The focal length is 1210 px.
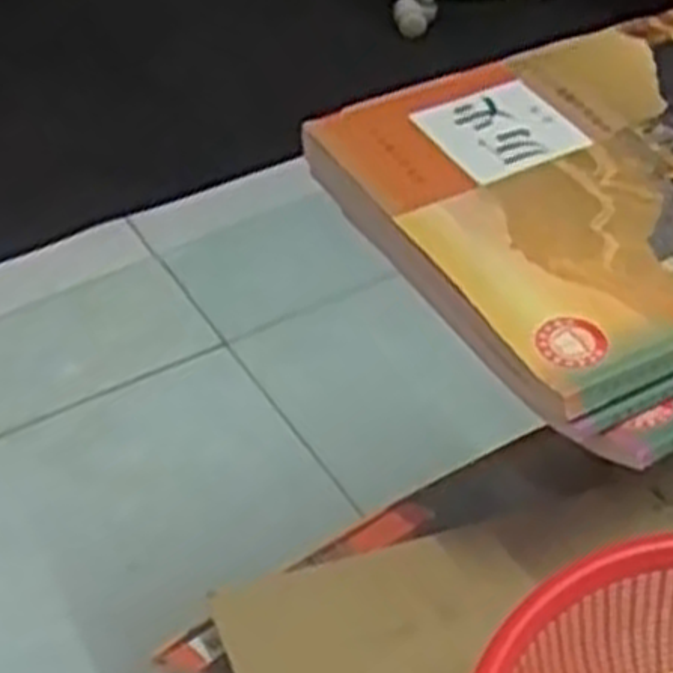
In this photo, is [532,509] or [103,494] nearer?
[532,509]

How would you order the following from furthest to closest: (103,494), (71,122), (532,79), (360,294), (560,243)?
(71,122)
(360,294)
(103,494)
(532,79)
(560,243)

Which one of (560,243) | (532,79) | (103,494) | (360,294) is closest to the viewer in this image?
(560,243)

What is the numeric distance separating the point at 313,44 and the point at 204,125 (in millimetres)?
161

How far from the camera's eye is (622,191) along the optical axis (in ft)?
1.770

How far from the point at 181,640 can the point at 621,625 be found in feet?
0.627

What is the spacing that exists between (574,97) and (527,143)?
50 millimetres

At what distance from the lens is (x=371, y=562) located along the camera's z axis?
0.513 meters

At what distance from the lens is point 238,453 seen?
41.33 inches

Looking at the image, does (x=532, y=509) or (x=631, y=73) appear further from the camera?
(x=631, y=73)

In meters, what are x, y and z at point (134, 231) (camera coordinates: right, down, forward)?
(-0.203, -0.105, 1.269)

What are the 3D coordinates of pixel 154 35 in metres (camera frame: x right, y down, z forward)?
(-0.196, -0.326, 1.381)

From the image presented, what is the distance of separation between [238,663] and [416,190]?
21.7 centimetres

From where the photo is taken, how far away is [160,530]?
102.0 centimetres

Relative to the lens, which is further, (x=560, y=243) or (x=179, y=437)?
(x=179, y=437)

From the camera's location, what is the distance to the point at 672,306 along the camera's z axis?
486mm

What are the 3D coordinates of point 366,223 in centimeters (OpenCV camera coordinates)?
(1.4, -4.9, 53.9)

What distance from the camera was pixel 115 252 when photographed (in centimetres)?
127.1

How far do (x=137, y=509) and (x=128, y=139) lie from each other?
565 millimetres

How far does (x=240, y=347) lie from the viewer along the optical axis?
1.136 m

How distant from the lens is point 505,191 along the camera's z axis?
54.2 cm

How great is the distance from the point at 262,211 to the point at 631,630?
0.834 metres

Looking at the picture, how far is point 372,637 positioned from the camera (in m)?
0.478
